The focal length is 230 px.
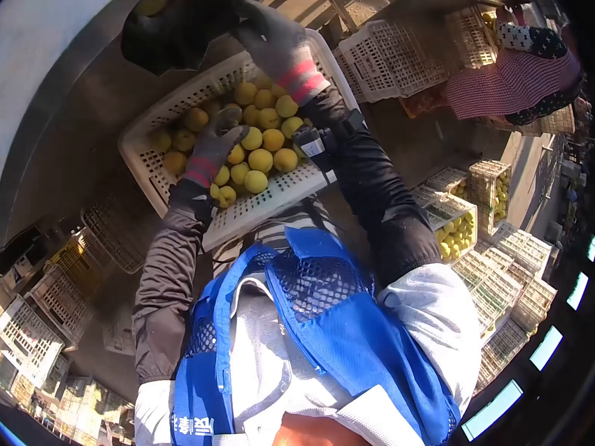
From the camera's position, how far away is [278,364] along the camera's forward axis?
0.181 m

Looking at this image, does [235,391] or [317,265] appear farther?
[317,265]

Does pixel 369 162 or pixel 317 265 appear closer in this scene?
pixel 317 265

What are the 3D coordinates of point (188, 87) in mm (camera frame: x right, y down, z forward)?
(-230, -292, 388)

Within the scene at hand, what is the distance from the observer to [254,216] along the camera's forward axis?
0.542 meters

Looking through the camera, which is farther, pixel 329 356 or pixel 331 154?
pixel 331 154

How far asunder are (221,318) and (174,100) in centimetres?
46.7

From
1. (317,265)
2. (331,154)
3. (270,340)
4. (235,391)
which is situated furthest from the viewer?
(331,154)

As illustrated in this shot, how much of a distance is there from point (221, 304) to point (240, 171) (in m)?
0.481

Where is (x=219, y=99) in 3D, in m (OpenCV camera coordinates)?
(-0.233, -0.376, 0.593)

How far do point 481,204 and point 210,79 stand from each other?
71.02 inches

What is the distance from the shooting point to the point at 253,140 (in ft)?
2.015

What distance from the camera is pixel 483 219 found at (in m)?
1.295

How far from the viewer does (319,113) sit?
0.904ft

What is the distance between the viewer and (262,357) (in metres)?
0.193

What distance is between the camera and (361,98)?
1.018 m

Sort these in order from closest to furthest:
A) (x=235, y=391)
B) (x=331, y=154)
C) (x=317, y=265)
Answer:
(x=235, y=391) → (x=317, y=265) → (x=331, y=154)

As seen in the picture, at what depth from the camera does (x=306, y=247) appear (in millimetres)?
278

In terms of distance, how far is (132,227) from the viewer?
2.451 ft

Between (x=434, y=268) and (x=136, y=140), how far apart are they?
651 millimetres

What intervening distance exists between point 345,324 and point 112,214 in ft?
3.177

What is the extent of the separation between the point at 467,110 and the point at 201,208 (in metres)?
1.135

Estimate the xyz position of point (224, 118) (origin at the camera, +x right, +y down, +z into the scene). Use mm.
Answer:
(-136, -198, 388)
